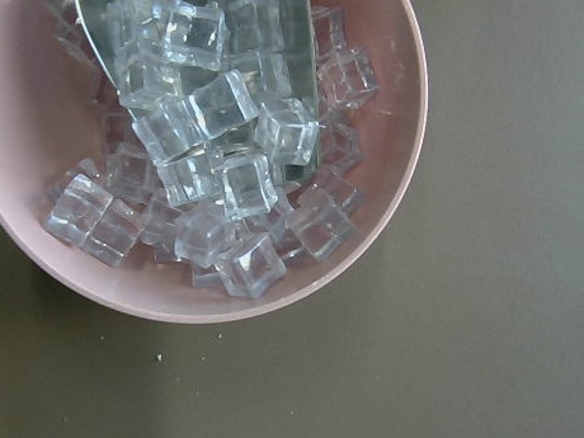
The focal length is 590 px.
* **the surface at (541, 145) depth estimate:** 37 cm
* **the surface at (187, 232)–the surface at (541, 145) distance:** 23 cm
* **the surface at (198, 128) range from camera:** 26 cm
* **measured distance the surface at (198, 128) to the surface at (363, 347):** 17 cm
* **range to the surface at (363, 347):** 35 cm
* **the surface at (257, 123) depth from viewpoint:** 26 cm
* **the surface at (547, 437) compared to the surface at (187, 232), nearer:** the surface at (187, 232)
